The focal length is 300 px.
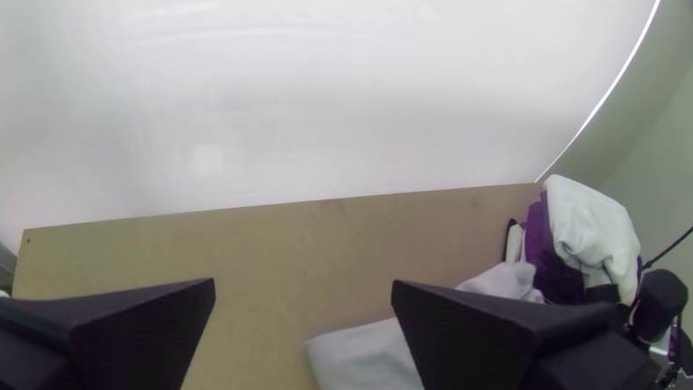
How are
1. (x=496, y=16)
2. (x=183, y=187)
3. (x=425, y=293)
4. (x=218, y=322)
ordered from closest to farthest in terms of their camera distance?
(x=425, y=293) < (x=218, y=322) < (x=496, y=16) < (x=183, y=187)

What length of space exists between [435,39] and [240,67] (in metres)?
0.308

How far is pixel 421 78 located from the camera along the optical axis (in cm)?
48.9

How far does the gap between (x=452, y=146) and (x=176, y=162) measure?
0.584 metres

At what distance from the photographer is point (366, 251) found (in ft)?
1.543

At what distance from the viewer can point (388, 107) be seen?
524 millimetres

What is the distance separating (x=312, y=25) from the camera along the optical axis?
0.361 meters

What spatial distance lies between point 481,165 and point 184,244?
73.0 centimetres

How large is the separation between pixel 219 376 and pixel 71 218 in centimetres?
51.4

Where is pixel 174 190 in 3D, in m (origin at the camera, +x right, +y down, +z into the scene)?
(-0.336, -0.013, 0.522)

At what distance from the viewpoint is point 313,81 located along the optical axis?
1.439 feet

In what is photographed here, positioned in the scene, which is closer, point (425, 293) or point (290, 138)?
point (425, 293)

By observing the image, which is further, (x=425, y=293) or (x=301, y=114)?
(x=301, y=114)

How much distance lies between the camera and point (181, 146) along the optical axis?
453 mm

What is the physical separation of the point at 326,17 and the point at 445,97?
0.937 feet

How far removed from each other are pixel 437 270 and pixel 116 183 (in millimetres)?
617

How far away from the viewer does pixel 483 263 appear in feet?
1.683

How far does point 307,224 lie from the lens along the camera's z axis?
18.62 inches

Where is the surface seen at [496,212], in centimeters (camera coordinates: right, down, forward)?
(33.1, 3.4, 60.0)

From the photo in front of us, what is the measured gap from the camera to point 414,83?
0.493 m

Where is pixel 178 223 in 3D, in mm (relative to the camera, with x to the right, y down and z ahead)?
(-259, 42, 414)

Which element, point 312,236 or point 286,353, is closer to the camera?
point 286,353

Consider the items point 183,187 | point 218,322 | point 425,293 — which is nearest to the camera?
point 425,293
